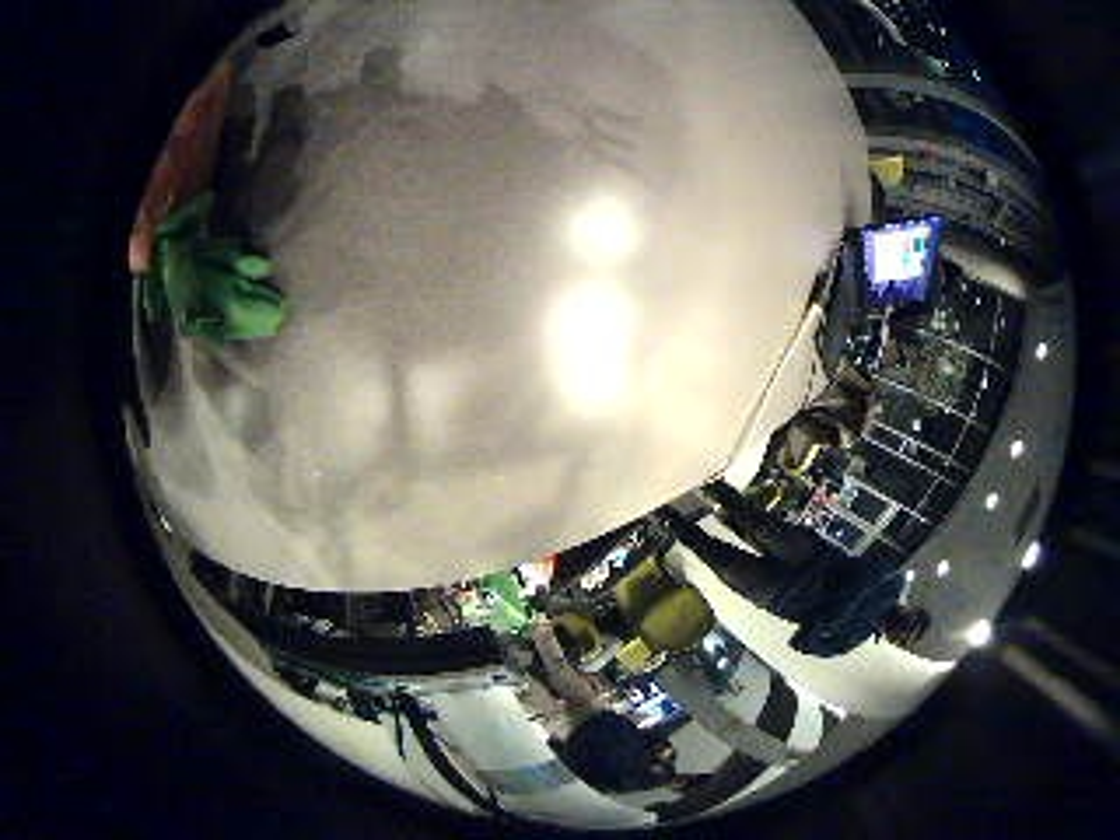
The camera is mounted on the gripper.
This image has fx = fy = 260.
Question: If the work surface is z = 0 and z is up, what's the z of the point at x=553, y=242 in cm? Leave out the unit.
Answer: 0.0

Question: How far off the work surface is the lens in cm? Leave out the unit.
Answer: 12.0

